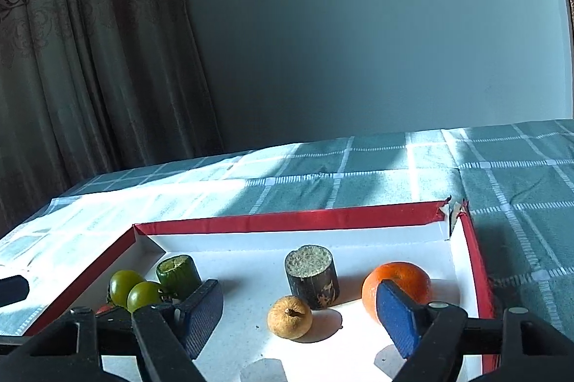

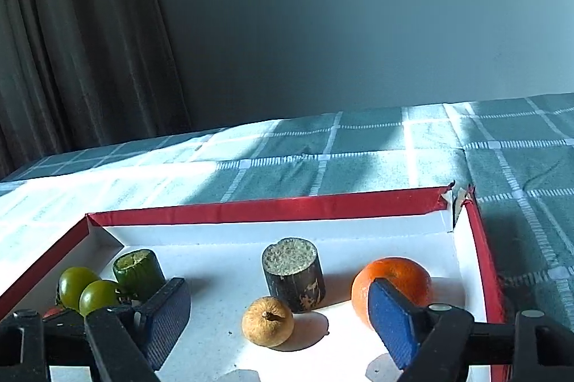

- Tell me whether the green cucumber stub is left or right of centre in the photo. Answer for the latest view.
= left
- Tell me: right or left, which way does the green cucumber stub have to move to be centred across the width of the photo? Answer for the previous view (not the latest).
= right
